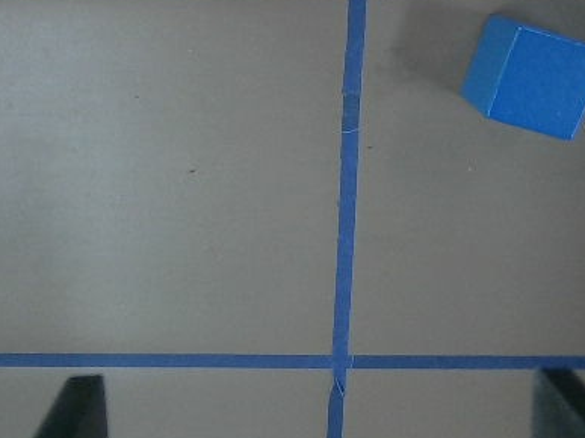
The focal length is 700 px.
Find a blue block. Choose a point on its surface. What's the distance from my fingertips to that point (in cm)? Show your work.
Where the fingertips would meet: at (314, 387), depth ~ 16.0 cm
Blue block: at (534, 77), depth ~ 34.9 cm
Ahead = object depth - fingertip depth = 34.9 - 16.0 = 18.9 cm
Right of the fingertips ~ 12.3 cm
Down from the fingertips ~ -8.6 cm
Total distance = sqrt(ahead**2 + right**2 + down**2) = sqrt(18.9**2 + 12.3**2 + (-8.6)**2) = 24.1 cm
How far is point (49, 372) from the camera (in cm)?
45.6
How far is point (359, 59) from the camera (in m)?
0.40
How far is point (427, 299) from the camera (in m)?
0.44
